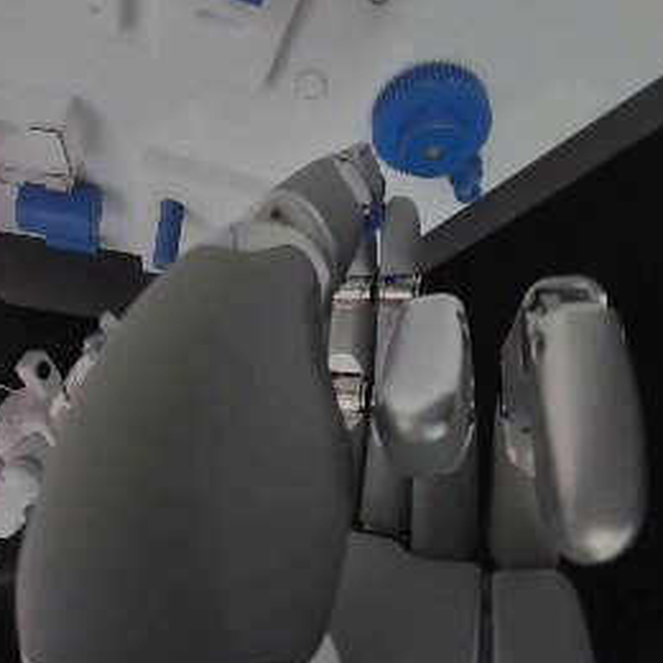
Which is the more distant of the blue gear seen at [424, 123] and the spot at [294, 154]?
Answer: the spot at [294, 154]
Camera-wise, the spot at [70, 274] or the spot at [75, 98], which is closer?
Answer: the spot at [75, 98]
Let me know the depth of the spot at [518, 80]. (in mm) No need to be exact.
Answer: 132mm
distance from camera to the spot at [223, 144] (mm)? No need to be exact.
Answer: 174mm
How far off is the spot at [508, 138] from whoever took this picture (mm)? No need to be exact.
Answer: 166mm
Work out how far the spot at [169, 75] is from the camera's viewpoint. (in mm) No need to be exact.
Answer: 130mm
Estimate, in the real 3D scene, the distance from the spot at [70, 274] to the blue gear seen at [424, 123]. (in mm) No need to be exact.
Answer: 407mm
